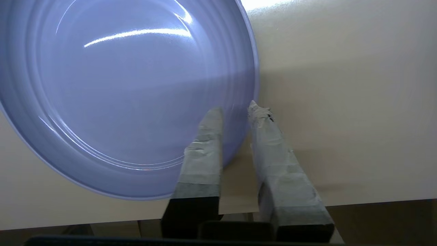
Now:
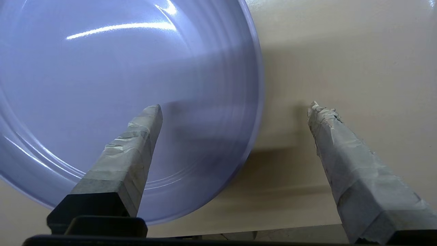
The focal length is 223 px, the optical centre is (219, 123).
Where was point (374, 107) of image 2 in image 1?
[352, 101]
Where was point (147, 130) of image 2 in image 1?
moved
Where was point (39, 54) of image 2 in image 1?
[73, 50]
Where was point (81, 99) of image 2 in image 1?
[105, 89]
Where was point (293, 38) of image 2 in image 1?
[284, 41]
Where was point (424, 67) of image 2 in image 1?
[392, 68]
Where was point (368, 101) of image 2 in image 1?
[347, 96]
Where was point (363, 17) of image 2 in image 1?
[340, 26]
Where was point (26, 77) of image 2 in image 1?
[61, 69]
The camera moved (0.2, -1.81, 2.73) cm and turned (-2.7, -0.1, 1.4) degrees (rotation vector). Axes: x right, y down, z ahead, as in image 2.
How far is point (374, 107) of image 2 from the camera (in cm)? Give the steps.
In image 1: (352, 101)
Lens distortion: small
With the camera's turn undone = (352, 101) rotated by (2.7, 0.1, -1.4) degrees = (353, 87)
Disparity in x = 353 - 374 = -21 px
Pixels from centre = 353 - 219 = 134 px
Depth = (focal length * move right - pixels from centre * move ahead) / disparity = (223 * 0.2 - 134 * 2.73) / (-21) = (44.6 - 365.82) / (-21) = -321.22 / (-21) = 15.3 cm
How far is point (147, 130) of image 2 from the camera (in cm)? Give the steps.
In image 1: it moved, so can't triangulate
Depth: about 10.9 cm
